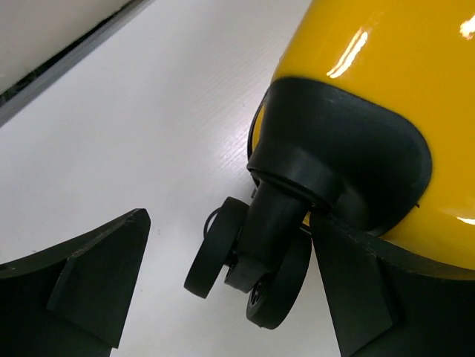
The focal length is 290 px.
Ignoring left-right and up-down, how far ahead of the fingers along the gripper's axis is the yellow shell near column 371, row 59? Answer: about 0.024 m
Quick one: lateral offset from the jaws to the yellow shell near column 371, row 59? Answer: right: 0.059 m
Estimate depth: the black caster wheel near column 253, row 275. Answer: about 0.139 m
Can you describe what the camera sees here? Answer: A glossy yellow object with a black mount and a black twin-wheel caster is over a pale, smooth surface. Two dark gripper fingers reach in from the bottom of the view, one on each side of the wheels.
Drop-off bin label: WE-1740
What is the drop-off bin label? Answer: WE-1740
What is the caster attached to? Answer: The black mount on the yellow shell
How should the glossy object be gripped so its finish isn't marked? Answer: Gently, with soft padding
